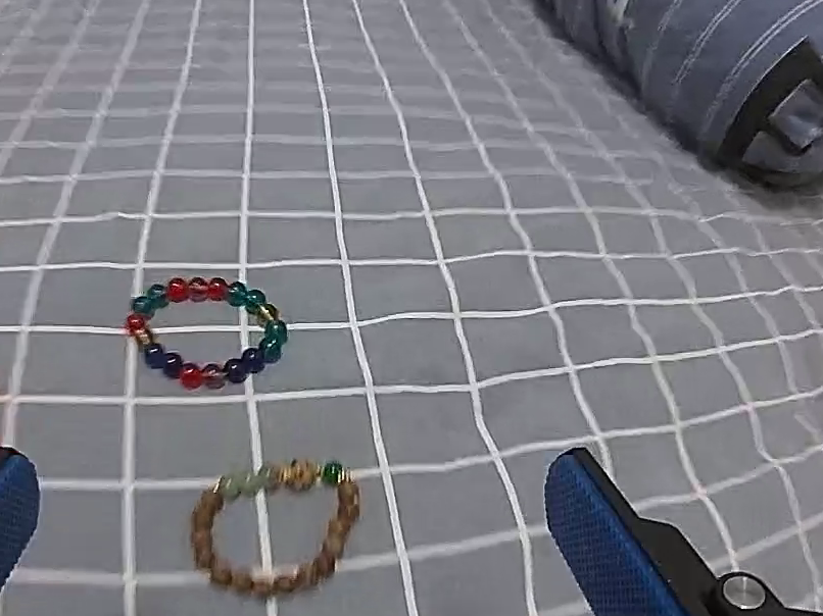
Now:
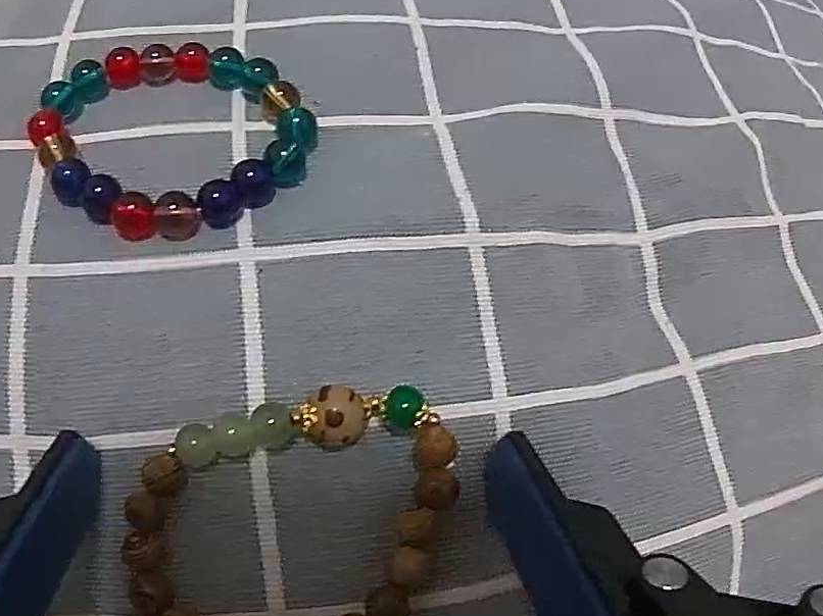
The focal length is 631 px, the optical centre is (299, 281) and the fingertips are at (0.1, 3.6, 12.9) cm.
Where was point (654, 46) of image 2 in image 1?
[497, 266]
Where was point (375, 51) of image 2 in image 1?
[321, 283]
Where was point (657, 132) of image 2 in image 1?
[490, 322]
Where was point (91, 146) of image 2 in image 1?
[163, 335]
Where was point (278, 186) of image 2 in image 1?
[266, 362]
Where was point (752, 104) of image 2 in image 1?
[563, 296]
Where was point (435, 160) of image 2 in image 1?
[351, 348]
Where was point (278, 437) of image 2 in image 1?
[270, 483]
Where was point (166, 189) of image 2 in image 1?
[207, 362]
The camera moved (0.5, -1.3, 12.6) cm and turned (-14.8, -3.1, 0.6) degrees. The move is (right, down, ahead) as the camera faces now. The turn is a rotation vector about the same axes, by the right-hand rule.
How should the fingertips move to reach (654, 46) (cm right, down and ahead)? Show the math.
In image 1: (497, 266)
Lens distortion: too large to triangulate
Depth ≈ 16.7 cm
Right of the camera ≈ 11.3 cm
Down from the camera ≈ -7.5 cm
From the fingertips = (right, down, depth) − fingertips = (11.3, -7.5, 16.7) − (0.1, 3.6, 12.9) = (11.2, -11.1, 3.8) cm
Is that point where the fingertips would close? no
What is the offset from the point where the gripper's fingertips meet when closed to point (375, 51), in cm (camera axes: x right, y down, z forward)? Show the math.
In image 1: (321, 283)
Lens distortion: too large to triangulate
Depth ≈ 16.1 cm
Right of the camera ≈ 2.0 cm
Down from the camera ≈ -6.2 cm
From the fingertips = (right, down, depth) − fingertips = (2.0, -6.2, 16.1) − (0.1, 3.6, 12.9) = (1.9, -9.8, 3.2) cm
Is that point where the fingertips would close? no
